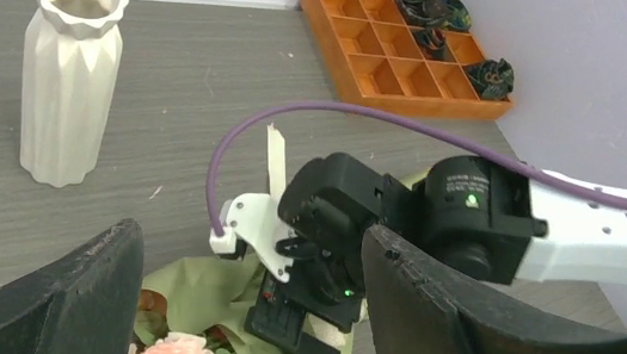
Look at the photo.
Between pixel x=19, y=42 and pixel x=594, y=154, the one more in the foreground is pixel x=19, y=42.
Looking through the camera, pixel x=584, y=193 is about 35.0 centimeters away.
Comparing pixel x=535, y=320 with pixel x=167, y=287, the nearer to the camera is pixel x=535, y=320.
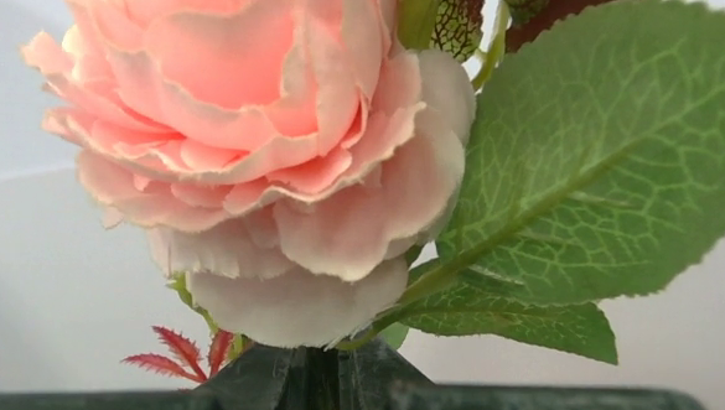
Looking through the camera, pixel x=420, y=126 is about 7.5 centimeters away.
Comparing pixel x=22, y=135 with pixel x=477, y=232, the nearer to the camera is pixel x=477, y=232.
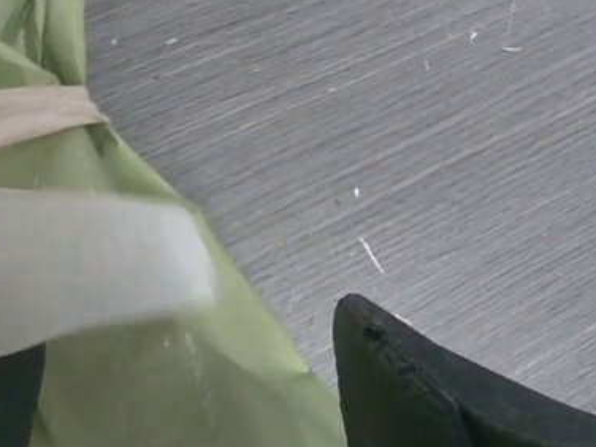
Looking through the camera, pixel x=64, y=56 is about 20.7 centimeters away.
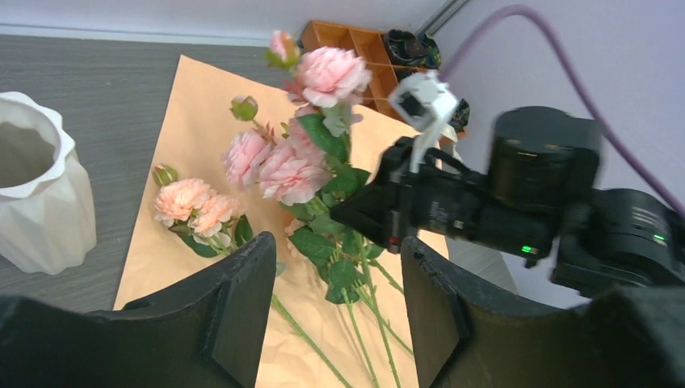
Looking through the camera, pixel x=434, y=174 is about 30.2 centimeters away.
